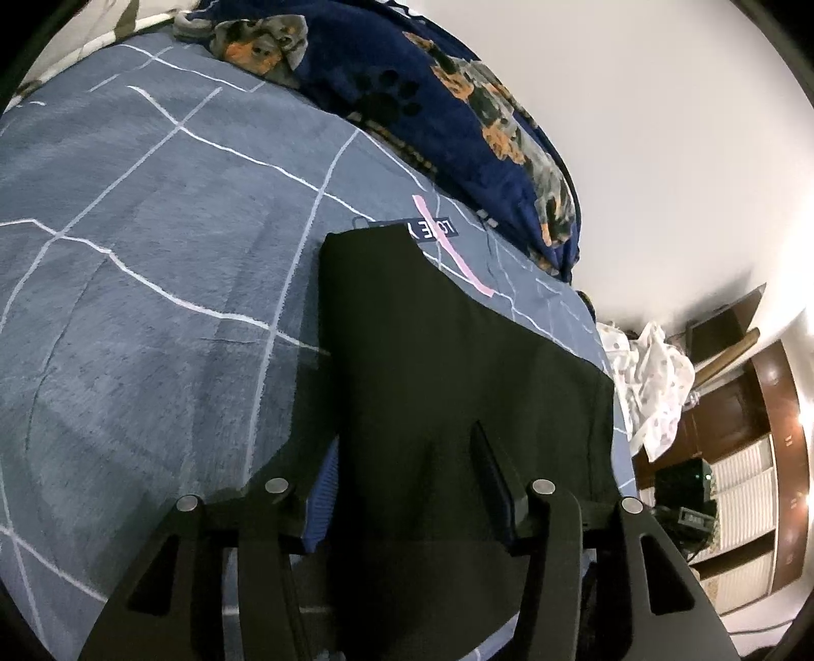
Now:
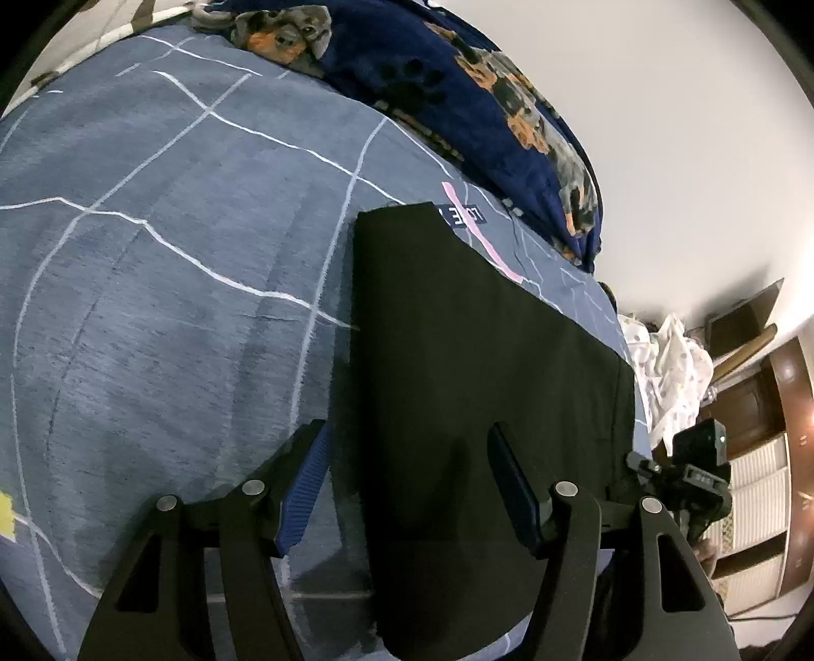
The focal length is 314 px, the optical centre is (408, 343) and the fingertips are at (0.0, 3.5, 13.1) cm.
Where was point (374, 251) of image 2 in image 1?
[344, 276]
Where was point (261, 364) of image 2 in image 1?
[219, 387]
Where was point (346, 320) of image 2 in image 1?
[309, 341]
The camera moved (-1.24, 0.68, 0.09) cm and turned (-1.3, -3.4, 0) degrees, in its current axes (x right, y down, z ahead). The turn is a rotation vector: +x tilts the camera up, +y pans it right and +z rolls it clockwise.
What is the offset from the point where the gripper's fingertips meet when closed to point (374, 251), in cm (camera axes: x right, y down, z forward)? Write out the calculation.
In image 1: (344, 276)
Lens distortion: too large to triangulate
Depth ~ 15.9 cm
Right of the camera ~ -1.8 cm
Down from the camera ~ -4.8 cm
Offset = (right, down, depth) - fingertips = (-1.8, -4.8, 15.9) - (0.0, 3.5, 13.1) = (-1.8, -8.3, 2.8) cm
If I closed now, would that point be between the fingertips? no
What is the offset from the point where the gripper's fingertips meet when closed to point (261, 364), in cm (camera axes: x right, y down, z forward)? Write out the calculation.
In image 1: (219, 387)
Lens distortion: too large to triangulate
Depth ~ 11.6 cm
Right of the camera ~ -5.9 cm
Down from the camera ~ 0.8 cm
Offset = (right, down, depth) - fingertips = (-5.9, 0.8, 11.6) - (0.0, 3.5, 13.1) = (-5.9, -2.7, -1.5) cm
If I closed now, would that point be between the fingertips? no
